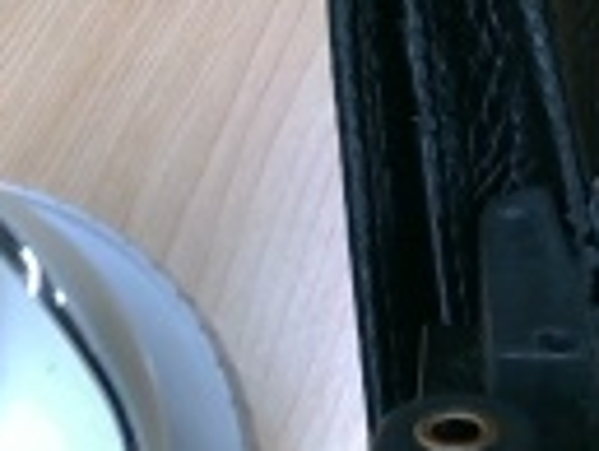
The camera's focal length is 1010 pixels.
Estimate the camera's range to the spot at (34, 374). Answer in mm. Around 247 millimeters.
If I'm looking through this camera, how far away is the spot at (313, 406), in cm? Around 25.8 centimeters.
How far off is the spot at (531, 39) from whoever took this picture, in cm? Around 11.1 centimeters.
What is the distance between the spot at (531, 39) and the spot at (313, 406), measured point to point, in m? Around 0.162 meters.
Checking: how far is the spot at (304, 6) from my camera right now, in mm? Around 288 millimeters.
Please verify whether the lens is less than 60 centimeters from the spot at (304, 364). Yes.
